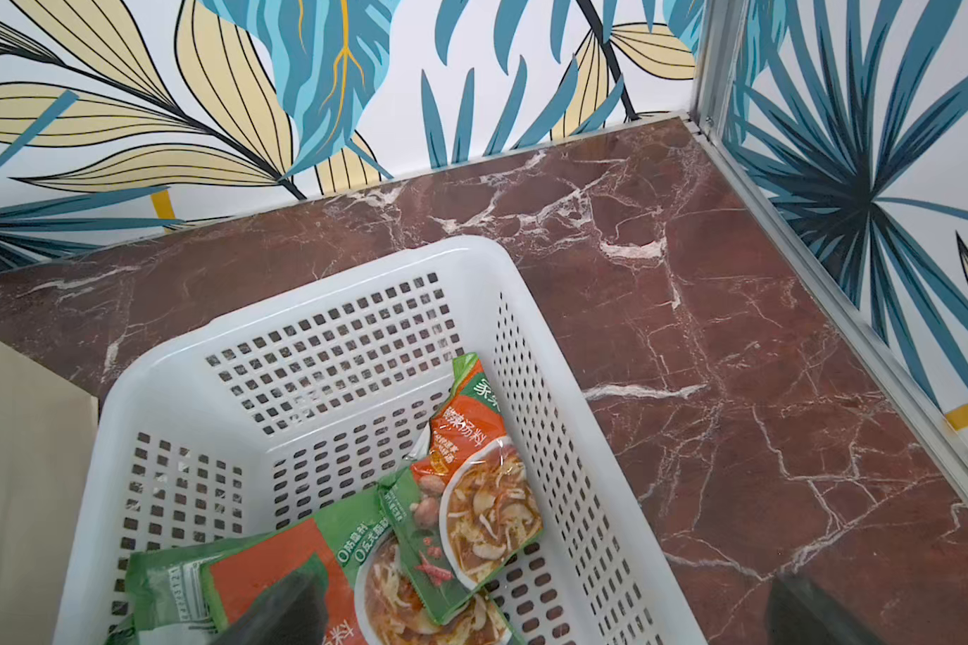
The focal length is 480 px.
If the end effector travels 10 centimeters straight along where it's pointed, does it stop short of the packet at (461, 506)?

Yes

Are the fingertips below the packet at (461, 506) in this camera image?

Yes

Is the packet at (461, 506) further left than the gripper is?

Yes

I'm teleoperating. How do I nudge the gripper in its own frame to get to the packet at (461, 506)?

Left 5.6 centimeters; down 15.5 centimeters; forward 17.3 centimeters

